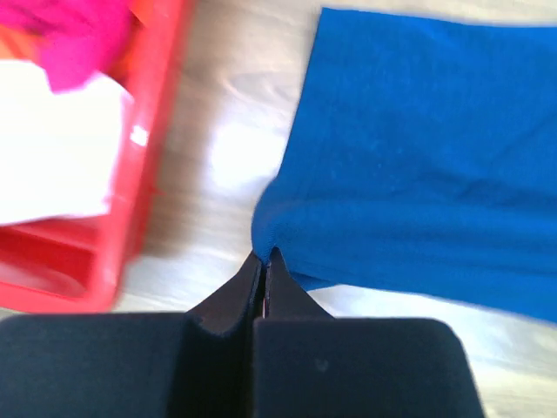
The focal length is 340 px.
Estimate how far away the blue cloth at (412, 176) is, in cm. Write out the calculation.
Physical size ≈ 20.4 cm
Endpoints: (403, 291), (425, 18)
Size in pixels = √((425 − 403)² + (291 − 18)²) = 274 px
Distance from the camera = focal length × physical size ÷ size in pixels = 340 × 20.4 ÷ 274 = 25.3 cm
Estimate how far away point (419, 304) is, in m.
0.265
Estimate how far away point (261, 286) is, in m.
0.104
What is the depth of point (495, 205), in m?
0.261
